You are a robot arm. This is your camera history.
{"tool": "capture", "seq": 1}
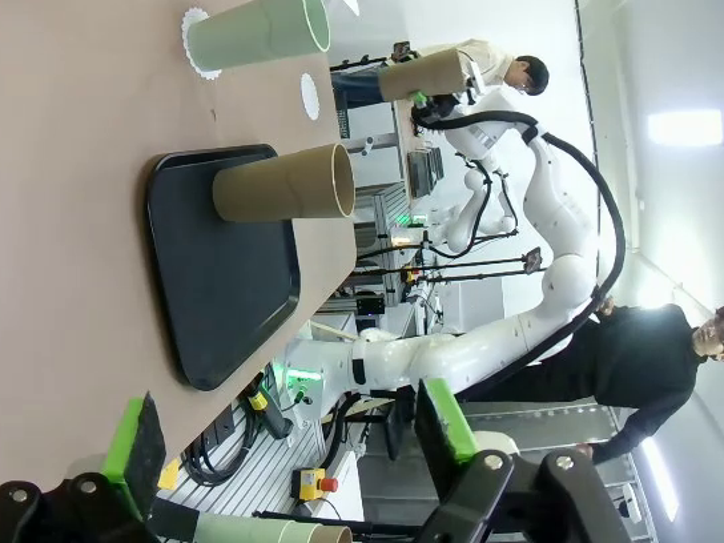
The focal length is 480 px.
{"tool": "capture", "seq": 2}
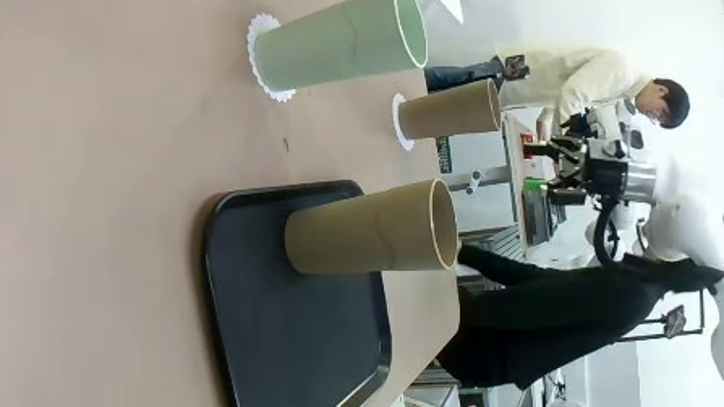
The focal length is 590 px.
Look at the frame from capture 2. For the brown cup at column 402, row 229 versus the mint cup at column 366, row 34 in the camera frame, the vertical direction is down.
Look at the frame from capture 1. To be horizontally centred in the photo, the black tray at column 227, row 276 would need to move right.
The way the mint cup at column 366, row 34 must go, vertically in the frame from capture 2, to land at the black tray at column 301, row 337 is down.
